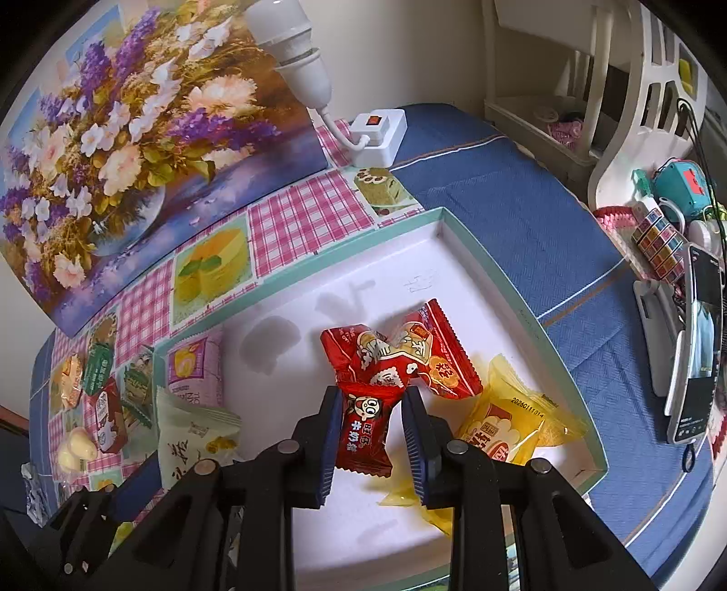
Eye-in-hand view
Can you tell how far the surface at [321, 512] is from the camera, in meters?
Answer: 0.155
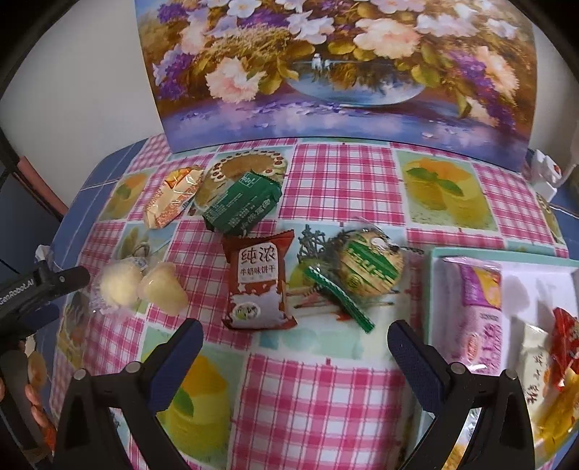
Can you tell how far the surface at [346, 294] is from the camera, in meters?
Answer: 0.159
